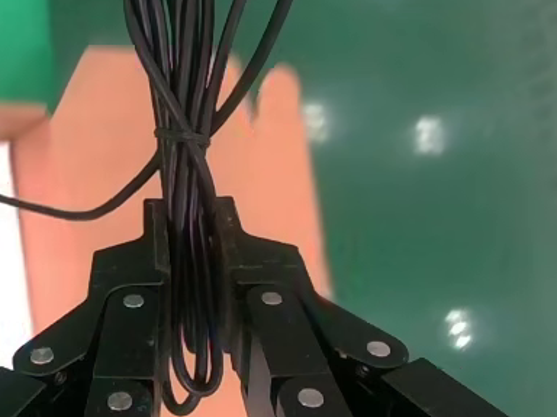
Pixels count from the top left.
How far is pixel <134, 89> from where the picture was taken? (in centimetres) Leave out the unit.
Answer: 42.1
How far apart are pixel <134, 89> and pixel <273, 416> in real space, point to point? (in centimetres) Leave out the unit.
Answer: 36.0
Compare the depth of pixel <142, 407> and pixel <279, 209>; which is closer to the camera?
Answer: pixel <142, 407>
